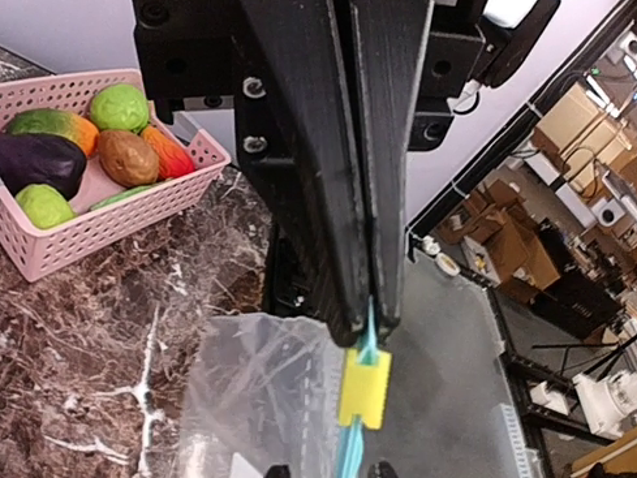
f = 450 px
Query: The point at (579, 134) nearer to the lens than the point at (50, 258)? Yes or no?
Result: no
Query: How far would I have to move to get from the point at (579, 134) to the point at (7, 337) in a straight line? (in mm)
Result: 4442
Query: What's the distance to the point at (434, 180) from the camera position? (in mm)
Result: 796
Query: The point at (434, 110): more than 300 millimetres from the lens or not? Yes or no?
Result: no
